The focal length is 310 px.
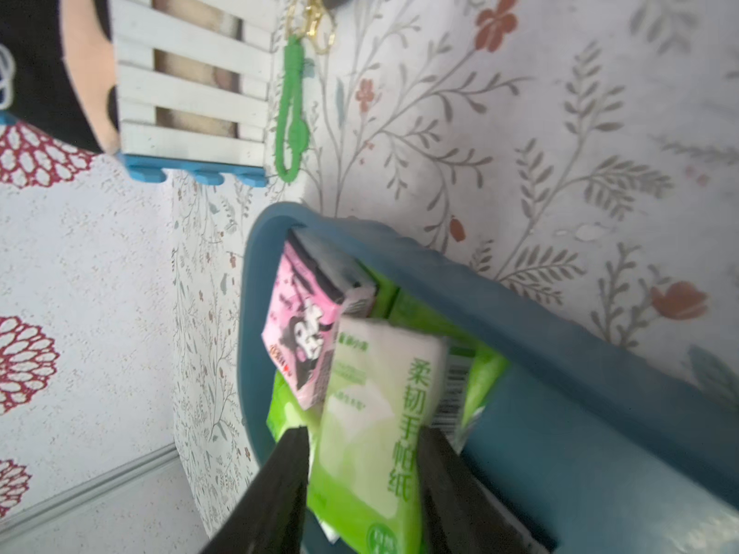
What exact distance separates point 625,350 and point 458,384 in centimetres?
5.8

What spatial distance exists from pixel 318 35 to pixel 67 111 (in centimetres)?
16.1

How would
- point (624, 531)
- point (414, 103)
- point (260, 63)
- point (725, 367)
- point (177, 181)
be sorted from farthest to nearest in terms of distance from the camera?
point (177, 181) → point (260, 63) → point (414, 103) → point (624, 531) → point (725, 367)

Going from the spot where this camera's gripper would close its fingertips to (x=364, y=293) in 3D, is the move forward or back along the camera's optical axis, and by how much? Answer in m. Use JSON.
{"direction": "forward", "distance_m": 0.043}

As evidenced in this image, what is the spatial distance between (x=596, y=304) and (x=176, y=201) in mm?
534

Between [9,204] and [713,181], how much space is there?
679 millimetres

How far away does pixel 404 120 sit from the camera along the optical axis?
0.532 feet

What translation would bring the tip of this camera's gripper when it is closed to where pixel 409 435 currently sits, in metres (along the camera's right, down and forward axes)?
(0.015, -0.002, 0.003)

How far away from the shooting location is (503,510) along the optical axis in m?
0.145

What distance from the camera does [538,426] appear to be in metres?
0.133

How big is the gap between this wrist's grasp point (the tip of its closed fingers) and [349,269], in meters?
0.071

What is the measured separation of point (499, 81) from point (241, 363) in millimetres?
194

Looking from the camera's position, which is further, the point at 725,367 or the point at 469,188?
the point at 469,188

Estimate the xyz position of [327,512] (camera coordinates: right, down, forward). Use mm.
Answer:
(-15, 80, 114)

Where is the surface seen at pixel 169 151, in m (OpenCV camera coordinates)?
(-0.144, -0.084, 0.217)

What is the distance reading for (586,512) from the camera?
0.410 ft

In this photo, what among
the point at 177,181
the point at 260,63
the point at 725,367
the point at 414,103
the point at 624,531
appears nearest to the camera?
the point at 725,367

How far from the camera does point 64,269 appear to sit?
0.483 meters

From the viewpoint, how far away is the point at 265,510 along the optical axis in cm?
6.4

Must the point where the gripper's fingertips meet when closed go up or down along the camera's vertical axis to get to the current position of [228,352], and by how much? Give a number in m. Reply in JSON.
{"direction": "down", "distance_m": 0.042}

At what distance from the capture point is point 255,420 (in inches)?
7.92

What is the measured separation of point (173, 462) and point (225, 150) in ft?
2.945

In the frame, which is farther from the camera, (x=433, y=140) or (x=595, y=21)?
(x=433, y=140)

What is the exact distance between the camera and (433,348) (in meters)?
0.101

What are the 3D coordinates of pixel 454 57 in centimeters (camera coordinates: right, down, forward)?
(3.8, -9.2, 13.9)

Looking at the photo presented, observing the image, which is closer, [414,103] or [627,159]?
[627,159]

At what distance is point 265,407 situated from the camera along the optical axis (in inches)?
7.98
